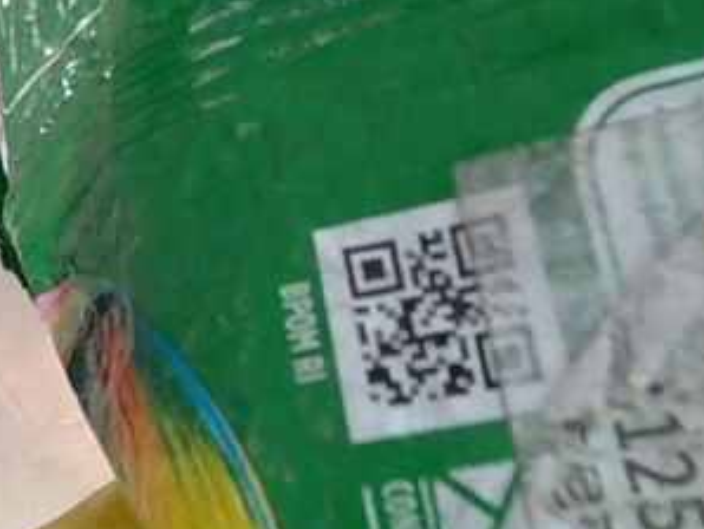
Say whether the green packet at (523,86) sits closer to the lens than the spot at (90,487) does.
yes
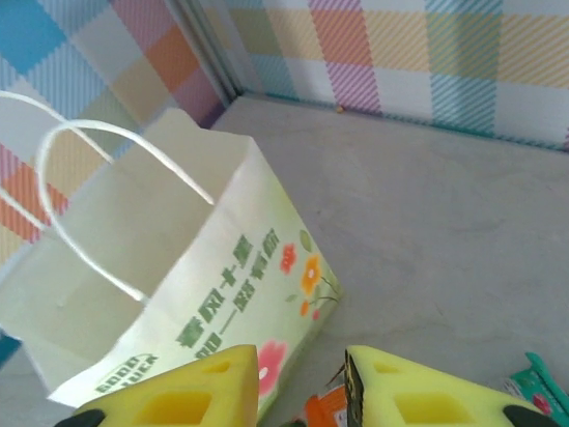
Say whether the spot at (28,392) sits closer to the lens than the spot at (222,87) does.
yes
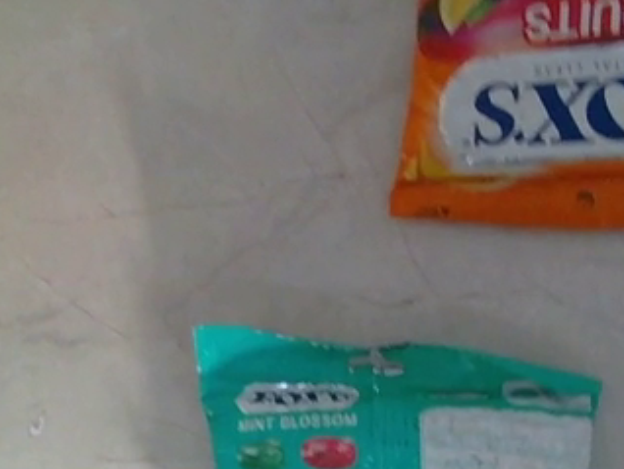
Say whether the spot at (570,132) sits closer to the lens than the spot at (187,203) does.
yes
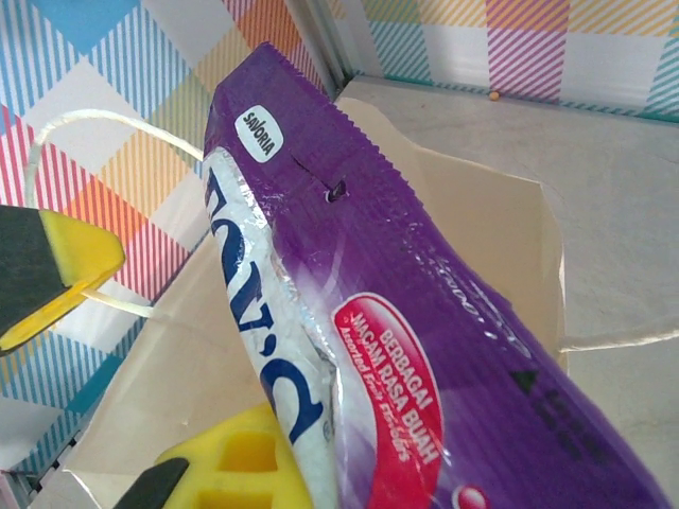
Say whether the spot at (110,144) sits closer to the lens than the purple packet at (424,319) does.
no
